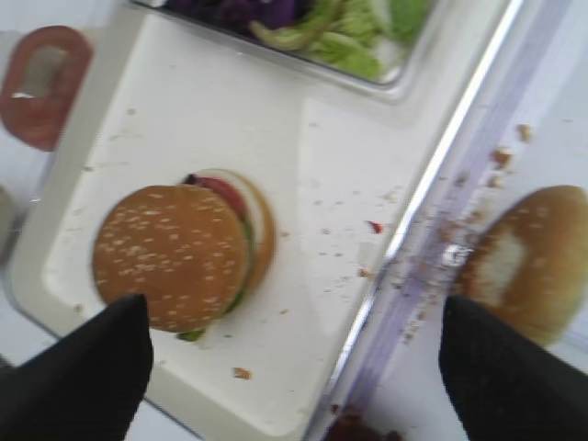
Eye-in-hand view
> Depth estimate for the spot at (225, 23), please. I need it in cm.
29 cm
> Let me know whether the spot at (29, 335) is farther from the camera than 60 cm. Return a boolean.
false
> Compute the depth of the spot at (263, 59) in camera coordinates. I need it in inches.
12 in
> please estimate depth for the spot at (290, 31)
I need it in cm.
26 cm
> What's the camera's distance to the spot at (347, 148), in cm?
28 cm
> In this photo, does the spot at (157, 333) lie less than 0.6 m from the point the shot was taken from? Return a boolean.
true
